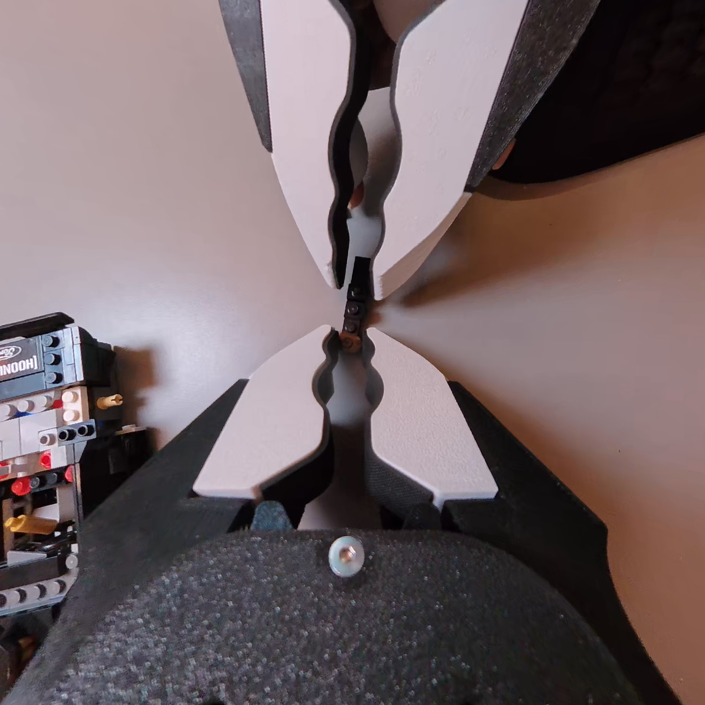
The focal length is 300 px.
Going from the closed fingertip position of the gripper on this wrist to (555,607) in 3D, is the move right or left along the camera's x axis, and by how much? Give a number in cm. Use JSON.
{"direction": "right", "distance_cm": 3.1}

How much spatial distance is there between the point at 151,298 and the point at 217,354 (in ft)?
0.157

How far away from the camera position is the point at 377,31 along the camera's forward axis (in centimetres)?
9.9

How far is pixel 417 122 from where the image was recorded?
0.082m

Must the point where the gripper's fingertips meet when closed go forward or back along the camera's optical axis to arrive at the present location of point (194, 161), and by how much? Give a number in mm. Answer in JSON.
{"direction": "forward", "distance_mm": 23}

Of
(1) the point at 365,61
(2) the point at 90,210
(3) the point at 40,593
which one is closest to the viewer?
(1) the point at 365,61

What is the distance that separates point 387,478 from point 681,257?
0.612 feet

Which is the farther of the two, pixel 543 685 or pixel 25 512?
pixel 25 512

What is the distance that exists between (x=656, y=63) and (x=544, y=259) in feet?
0.325

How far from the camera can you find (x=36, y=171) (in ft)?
0.559

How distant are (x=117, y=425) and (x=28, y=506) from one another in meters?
0.051

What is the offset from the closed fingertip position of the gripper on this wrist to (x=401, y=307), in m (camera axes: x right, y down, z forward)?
(0.026, -0.013, 0.005)

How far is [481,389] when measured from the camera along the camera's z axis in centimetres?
14.1

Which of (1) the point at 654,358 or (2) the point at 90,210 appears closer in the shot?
(1) the point at 654,358

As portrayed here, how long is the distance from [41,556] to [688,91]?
34.2cm

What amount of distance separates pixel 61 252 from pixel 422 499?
0.219 m

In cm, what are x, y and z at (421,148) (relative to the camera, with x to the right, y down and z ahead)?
(2.0, -5.9, 8.6)

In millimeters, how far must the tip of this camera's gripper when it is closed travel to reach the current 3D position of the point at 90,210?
163

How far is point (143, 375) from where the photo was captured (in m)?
0.150

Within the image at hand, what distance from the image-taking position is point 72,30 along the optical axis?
0.183 metres

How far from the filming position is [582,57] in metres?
0.140

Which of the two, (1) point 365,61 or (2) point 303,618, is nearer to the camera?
(2) point 303,618

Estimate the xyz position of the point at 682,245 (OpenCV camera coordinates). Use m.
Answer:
(0.162, -0.053, 0.145)

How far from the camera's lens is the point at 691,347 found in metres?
0.139

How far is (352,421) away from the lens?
14.2cm

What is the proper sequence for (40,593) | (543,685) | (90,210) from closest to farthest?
1. (543,685)
2. (40,593)
3. (90,210)

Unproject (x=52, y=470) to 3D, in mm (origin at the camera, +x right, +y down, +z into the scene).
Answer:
(-134, 53, 132)
